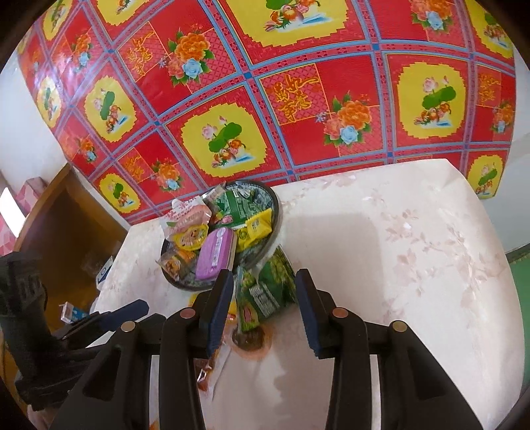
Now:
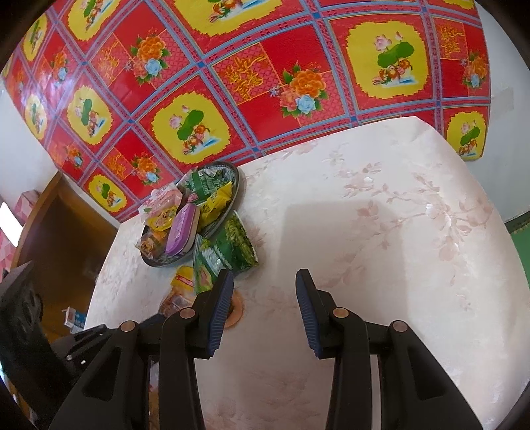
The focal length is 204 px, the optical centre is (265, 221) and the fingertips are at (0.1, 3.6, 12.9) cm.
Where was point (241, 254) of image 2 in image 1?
[289, 293]
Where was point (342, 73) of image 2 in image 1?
[388, 109]
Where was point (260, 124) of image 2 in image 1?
[300, 148]
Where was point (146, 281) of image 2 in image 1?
[166, 300]
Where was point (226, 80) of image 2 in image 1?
[273, 97]
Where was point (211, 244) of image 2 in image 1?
[255, 280]
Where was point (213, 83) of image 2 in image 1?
[258, 98]
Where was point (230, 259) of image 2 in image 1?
[279, 299]
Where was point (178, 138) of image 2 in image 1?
[208, 149]
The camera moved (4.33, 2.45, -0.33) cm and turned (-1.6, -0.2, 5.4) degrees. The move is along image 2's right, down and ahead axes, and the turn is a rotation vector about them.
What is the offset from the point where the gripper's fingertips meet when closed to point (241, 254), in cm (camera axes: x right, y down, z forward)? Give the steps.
Match in image 1: (289, 293)
Lens distortion: small
With the camera's turn undone = (289, 293) rotated by (1.6, 0.2, -5.4) degrees = (296, 284)
Parallax in x = 296 - 241 = 55 px
Pixels from centre = 296 - 265 = 31 px
Depth = (focal length · move right - pixels from centre · move ahead) / parallax = (204 · 4.33 - 31 · (-0.33)) / 55 = (883.32 - (-10.23)) / 55 = 893.55 / 55 = 16.2 cm
Right of the camera = (x - centre x) · depth / focal length = (241 - 265) · 16.2 / 204 = -1.9 cm
Down from the camera = (y - centre y) · depth / focal length = (254 - 221) · 16.2 / 204 = 2.6 cm
From the fingertips = (right, down, depth) - fingertips = (-1.9, 2.6, 16.2) - (0.1, 3.6, 12.9) = (-2.0, -1.0, 3.3) cm
Between the fingers? no
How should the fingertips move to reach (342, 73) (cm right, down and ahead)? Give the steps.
Match in image 1: (388, 109)
Lens distortion: too large to triangulate
Estimated depth ≈ 18.3 cm
Right of the camera ≈ 9.2 cm
Down from the camera ≈ -17.8 cm
From the fingertips = (right, down, depth) - fingertips = (9.2, -17.8, 18.3) - (0.1, 3.6, 12.9) = (9.1, -21.4, 5.4) cm
Between the fingers? no
